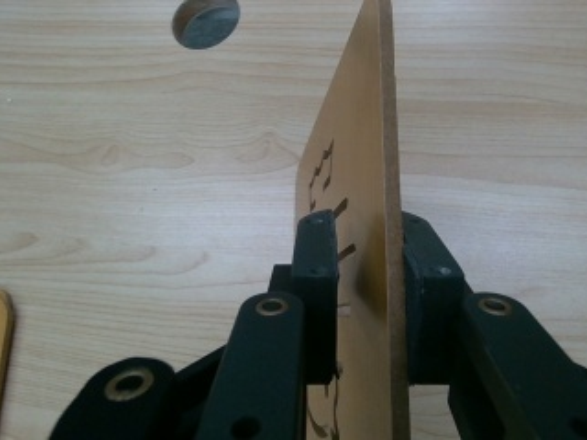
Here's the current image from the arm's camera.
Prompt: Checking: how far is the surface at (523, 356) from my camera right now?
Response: about 57 millimeters

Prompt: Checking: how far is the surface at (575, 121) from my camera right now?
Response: about 200 millimeters

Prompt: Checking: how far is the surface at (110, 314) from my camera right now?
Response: about 238 millimeters

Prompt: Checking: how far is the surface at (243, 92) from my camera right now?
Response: about 255 millimeters

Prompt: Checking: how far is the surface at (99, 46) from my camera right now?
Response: about 293 millimeters

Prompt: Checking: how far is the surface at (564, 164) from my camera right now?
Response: about 196 millimeters

